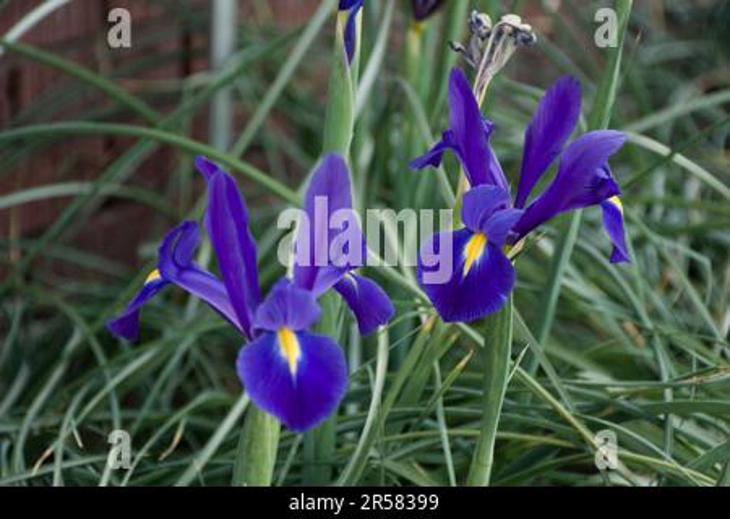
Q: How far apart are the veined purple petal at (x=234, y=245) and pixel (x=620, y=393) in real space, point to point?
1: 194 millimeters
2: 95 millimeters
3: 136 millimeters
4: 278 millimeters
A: 4
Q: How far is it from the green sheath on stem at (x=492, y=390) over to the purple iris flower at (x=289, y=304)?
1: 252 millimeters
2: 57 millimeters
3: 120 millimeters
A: 3
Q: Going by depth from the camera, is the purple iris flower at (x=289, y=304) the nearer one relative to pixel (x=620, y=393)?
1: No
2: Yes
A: 2
